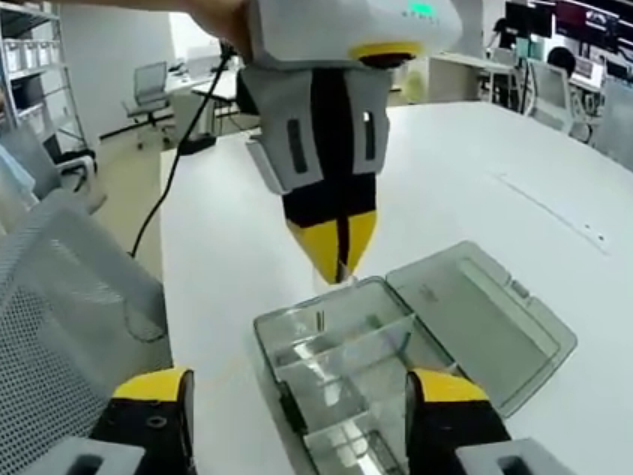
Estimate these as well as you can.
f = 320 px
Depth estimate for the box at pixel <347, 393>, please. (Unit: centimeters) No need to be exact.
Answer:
23 cm.
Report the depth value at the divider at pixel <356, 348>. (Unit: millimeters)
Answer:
222 mm or so.
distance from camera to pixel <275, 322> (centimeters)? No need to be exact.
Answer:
25 cm or so.
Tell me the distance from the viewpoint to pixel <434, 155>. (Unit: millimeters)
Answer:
The depth is 611 mm.
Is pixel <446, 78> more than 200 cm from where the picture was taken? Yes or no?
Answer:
Yes
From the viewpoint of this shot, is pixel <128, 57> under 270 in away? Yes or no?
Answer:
Yes
